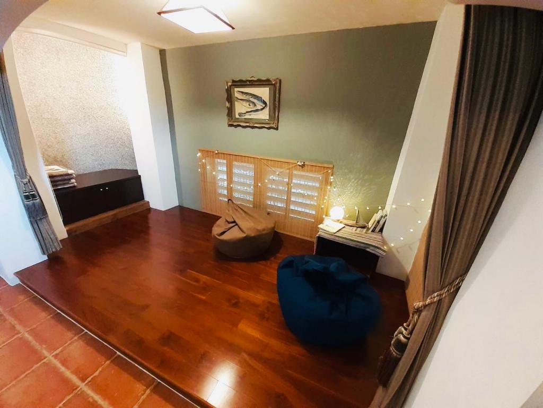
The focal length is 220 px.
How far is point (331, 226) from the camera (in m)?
2.100
